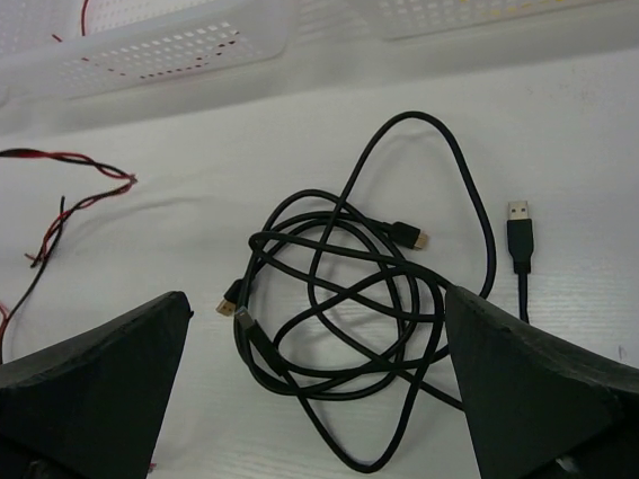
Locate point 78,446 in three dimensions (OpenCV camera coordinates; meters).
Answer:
(-0.046, 0.040, 0.086)

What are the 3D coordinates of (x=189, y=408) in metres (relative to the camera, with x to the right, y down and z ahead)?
(-0.101, 0.132, 0.348)

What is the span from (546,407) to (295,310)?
266mm

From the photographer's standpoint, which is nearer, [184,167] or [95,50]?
[95,50]

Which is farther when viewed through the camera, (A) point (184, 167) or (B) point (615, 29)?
(A) point (184, 167)

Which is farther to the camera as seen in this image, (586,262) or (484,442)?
(586,262)

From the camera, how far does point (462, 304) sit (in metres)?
0.13

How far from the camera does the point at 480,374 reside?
11.3 cm

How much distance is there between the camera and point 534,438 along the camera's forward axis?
83 mm

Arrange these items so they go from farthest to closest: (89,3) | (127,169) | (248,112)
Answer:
(89,3), (127,169), (248,112)

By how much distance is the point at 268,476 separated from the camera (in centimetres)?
31.5

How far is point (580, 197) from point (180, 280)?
12.19 inches

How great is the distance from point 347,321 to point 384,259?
55mm

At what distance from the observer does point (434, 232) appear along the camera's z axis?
0.31m

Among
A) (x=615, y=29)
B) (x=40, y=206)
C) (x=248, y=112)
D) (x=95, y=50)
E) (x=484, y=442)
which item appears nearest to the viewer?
(x=484, y=442)

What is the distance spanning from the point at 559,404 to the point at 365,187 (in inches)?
10.81

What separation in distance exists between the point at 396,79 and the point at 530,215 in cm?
14.9

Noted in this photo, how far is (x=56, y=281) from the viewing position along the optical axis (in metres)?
0.43

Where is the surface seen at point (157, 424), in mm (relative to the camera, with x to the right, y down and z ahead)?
(-45, 51, 123)

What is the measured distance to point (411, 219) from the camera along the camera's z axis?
0.32m

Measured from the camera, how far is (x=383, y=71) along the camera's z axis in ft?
1.17

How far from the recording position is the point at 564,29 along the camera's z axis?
31.4 cm

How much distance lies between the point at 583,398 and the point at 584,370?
0.042ft
